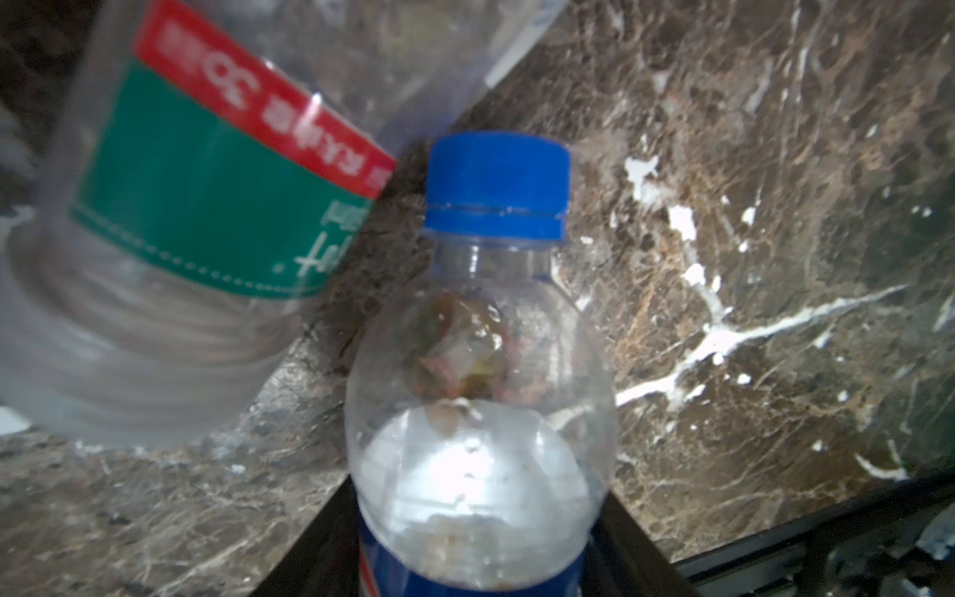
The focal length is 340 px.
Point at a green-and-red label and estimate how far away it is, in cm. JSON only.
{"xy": [234, 181], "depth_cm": 4.1}
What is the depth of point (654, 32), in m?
0.095
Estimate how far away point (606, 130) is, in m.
0.100
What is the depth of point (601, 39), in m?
0.093
